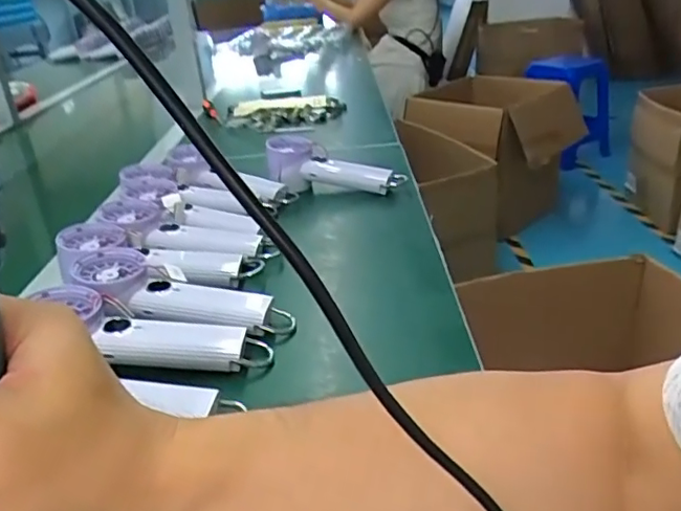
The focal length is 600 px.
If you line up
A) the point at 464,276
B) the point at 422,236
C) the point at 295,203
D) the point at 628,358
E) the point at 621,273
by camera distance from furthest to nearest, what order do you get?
the point at 464,276 → the point at 628,358 → the point at 621,273 → the point at 295,203 → the point at 422,236

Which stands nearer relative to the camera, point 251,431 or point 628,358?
point 251,431

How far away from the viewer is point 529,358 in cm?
149.7

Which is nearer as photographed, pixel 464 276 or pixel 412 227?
pixel 412 227

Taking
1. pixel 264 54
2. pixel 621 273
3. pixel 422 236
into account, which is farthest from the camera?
pixel 264 54

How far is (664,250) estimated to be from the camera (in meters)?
2.352

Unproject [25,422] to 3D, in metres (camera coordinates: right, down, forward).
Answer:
(-0.104, 0.055, 0.199)

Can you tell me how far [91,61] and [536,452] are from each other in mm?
2488

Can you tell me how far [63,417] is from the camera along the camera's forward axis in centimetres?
20.6

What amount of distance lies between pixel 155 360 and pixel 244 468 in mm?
248

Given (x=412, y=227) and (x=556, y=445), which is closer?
(x=556, y=445)

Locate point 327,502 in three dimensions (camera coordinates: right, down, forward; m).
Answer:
(-0.006, 0.104, 0.253)

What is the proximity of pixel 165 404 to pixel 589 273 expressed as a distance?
109.1 cm

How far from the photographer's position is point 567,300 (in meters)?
1.387

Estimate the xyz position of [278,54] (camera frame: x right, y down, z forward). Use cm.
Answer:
(-22.4, -72.0, 216.3)

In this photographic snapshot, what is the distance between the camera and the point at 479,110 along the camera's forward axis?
7.423 ft

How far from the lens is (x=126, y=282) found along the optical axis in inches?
20.27

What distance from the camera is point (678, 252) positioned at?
7.337 feet

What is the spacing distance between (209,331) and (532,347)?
1.159 metres

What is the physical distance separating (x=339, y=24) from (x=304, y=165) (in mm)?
2126

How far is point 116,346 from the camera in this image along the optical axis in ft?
1.508

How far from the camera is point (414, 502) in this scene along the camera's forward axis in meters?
0.259

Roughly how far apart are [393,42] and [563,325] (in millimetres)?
1751
